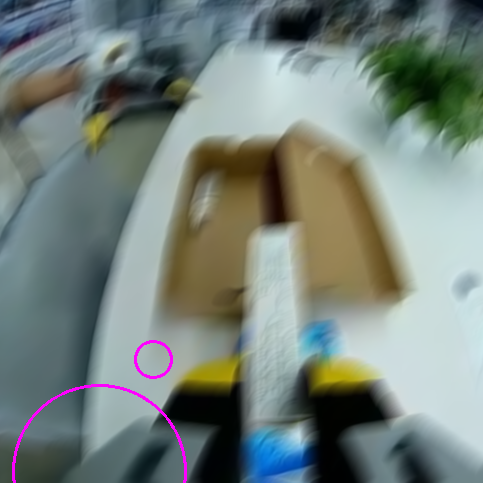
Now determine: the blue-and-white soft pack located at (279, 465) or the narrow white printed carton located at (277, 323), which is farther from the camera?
blue-and-white soft pack
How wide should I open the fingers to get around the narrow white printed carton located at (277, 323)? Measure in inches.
1.1
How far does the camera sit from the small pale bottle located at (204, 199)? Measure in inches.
17.2
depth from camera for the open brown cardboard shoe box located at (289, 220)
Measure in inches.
14.0
